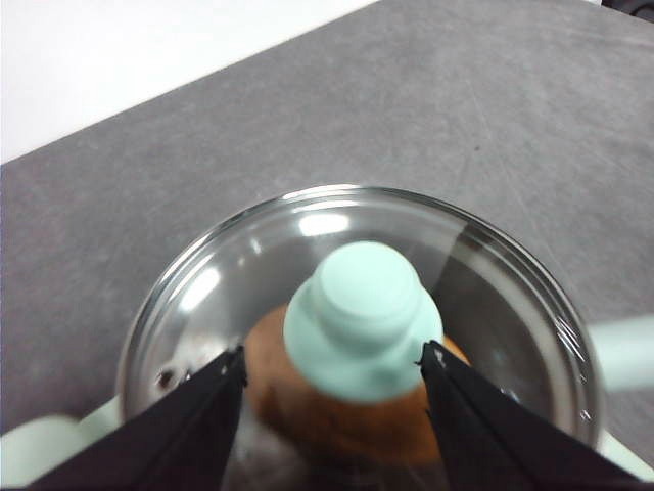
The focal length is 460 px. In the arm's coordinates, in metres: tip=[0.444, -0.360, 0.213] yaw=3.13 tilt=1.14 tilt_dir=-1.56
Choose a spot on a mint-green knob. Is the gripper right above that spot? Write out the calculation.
Mint-green knob: pixel (358, 318)
Going straight down, the gripper lands at: (340, 383)
Error right in the picture: about 0.005 m
Error up in the picture: about 0.008 m
Picture right, in the arm's axes = (cos(yaw), sin(yaw)) = (cos(3.13), sin(3.13)) = (-1.000, 0.012)
Picture up, in the arm's axes = (-sin(yaw), cos(yaw)) = (-0.012, -1.000)
Move = error right * picture right + error up * picture up = 0.005 * (-1.000, 0.012) + 0.008 * (-0.012, -1.000) = (-0.005, -0.008) m
Goal = tip + move = (0.444, -0.360) + (-0.005, -0.008) = (0.439, -0.368) m
Length of the move = sqrt((-0.005)^2 + (-0.008)^2) = 0.009 m
Lined up (within 0.02 m)? 0.009 < 0.02, so yes
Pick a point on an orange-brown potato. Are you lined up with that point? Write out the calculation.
Orange-brown potato: pixel (342, 423)
Going straight down, the gripper lands at: (340, 383)
Error right in the picture: about -0.001 m
Error up in the picture: about -0.003 m
Picture right, in the arm's axes = (cos(yaw), sin(yaw)) = (cos(3.13), sin(3.13)) = (-1.000, 0.012)
Picture up, in the arm's axes = (-sin(yaw), cos(yaw)) = (-0.012, -1.000)
Move = error right * picture right + error up * picture up = -0.001 * (-1.000, 0.012) + (-0.003) * (-0.012, -1.000) = (0.001, 0.003) m
Goal = tip + move = (0.444, -0.360) + (0.001, 0.003) = (0.445, -0.357) m
Length of the move = sqrt(0.001^2 + 0.003^2) = 0.003 m
Lined up (within 0.02 m)? 0.003 < 0.02, so yes
